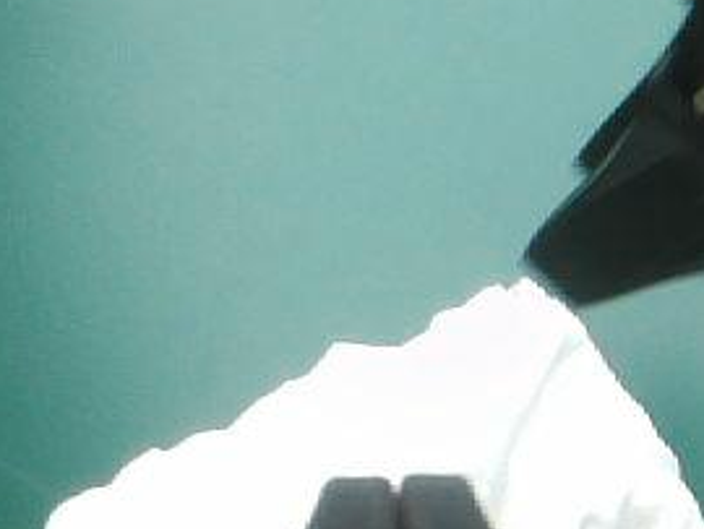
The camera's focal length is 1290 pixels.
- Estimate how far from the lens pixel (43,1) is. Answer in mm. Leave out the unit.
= 585
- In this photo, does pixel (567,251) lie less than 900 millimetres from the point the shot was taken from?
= Yes
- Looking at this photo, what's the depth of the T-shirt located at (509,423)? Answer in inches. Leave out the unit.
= 18.0
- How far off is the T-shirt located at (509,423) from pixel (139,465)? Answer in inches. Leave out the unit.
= 5.2
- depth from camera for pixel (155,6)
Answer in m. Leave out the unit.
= 0.580
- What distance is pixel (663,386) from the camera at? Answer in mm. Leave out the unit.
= 488
